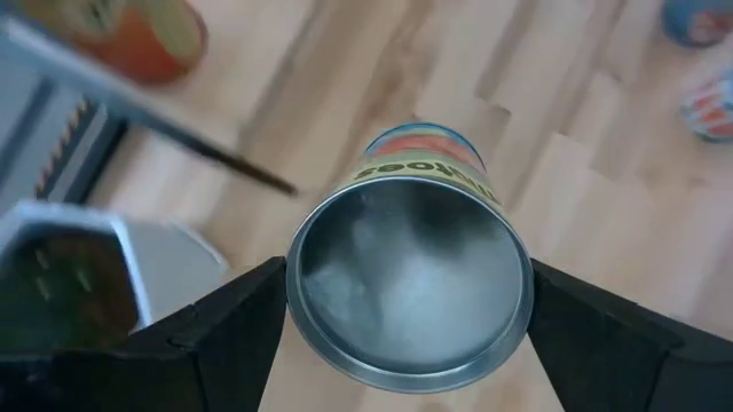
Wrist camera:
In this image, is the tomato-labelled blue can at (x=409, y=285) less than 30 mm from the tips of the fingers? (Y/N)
Y.

